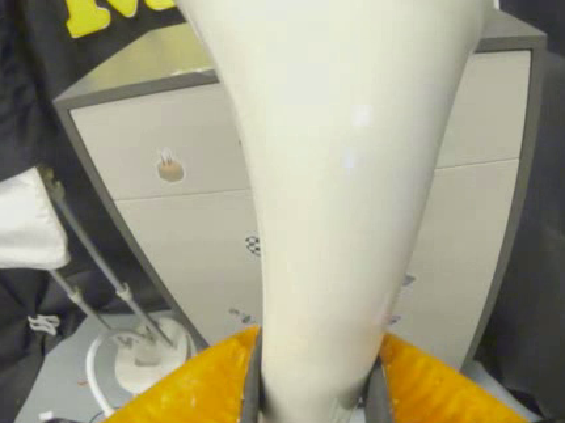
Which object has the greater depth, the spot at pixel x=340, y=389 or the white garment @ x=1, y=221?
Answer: white garment @ x=1, y=221
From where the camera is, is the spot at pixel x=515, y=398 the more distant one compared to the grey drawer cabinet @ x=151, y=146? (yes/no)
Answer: yes
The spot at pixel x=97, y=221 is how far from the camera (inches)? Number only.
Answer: 36.8
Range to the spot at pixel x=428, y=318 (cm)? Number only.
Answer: 66.9
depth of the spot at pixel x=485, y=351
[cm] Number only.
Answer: 114.4
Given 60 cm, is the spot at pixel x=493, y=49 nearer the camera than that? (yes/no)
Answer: yes
